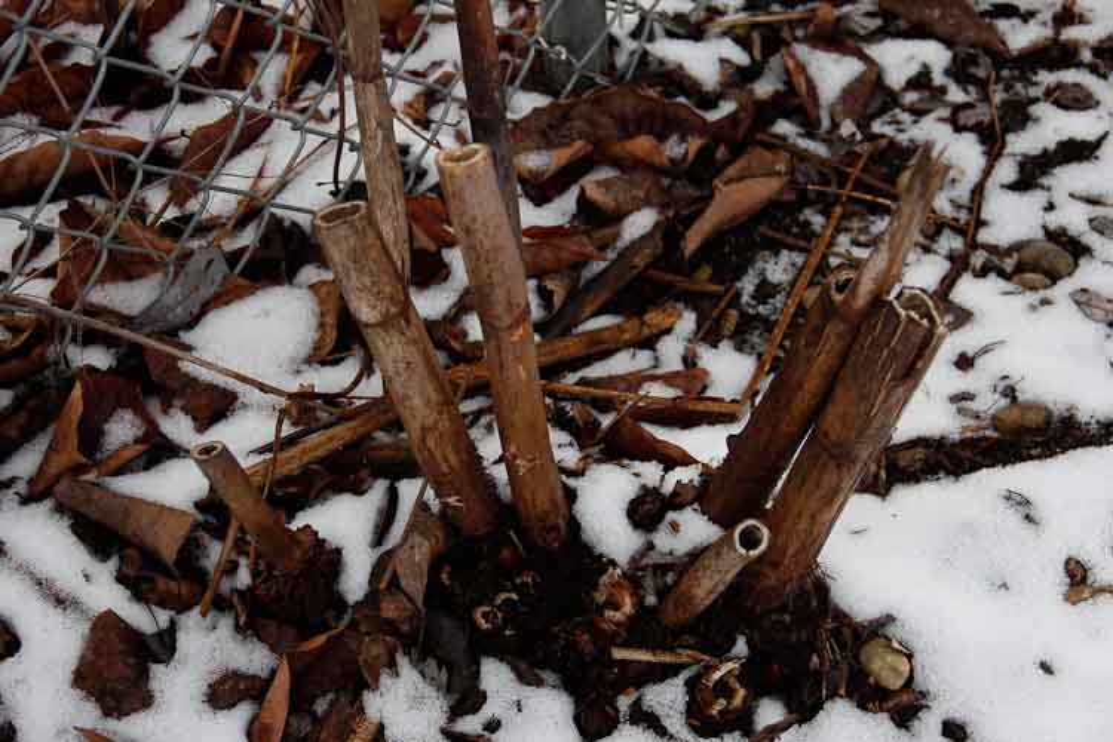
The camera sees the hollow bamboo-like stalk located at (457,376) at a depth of 0.810m.
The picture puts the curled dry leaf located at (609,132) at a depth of 0.918m.
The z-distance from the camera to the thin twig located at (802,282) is 0.873m.
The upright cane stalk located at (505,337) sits 0.627m from the camera.
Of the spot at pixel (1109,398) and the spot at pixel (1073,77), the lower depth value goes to the spot at pixel (1109,398).
